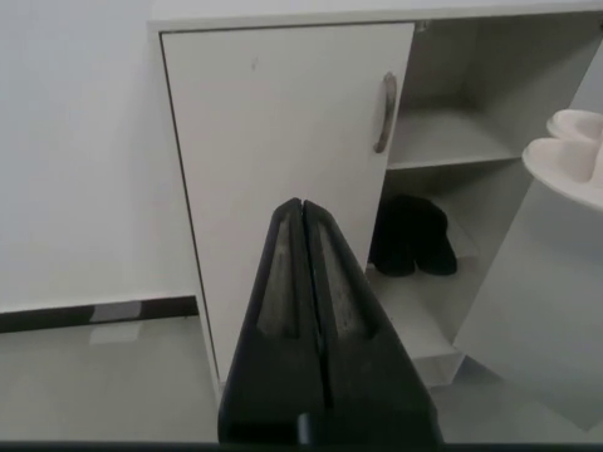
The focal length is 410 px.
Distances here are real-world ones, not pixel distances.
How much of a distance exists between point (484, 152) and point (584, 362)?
1.158 feet

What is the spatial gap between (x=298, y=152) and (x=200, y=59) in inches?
5.66

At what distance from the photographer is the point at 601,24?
47.3cm

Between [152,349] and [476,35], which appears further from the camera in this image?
[152,349]

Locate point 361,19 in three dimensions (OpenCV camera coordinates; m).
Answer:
(0.054, -0.191, 0.385)

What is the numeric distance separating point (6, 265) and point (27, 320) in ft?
0.554

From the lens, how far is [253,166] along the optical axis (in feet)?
1.506

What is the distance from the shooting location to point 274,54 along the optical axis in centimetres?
38.7

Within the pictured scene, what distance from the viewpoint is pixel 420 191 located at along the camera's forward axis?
2.781 ft

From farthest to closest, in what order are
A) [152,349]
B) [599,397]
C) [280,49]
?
[152,349], [599,397], [280,49]

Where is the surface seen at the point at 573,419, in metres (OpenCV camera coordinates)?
(0.445, 0.319, 0.697)

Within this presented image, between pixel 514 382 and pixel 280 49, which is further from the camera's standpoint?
pixel 514 382

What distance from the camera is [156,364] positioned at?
87.2cm

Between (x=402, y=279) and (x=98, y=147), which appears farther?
(x=402, y=279)

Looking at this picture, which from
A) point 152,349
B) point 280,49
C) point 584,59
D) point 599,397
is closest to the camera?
point 280,49

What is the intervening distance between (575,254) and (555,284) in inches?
2.33

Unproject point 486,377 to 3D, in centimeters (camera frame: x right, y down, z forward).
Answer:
(40.1, 33.0, 91.5)

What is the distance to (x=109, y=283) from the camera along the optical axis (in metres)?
0.869

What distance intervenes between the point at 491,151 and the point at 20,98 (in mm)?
699

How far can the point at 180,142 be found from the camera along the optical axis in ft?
1.377

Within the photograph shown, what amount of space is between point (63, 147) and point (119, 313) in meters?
0.435

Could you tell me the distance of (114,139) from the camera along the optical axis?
2.179 ft

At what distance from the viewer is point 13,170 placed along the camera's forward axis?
0.659m
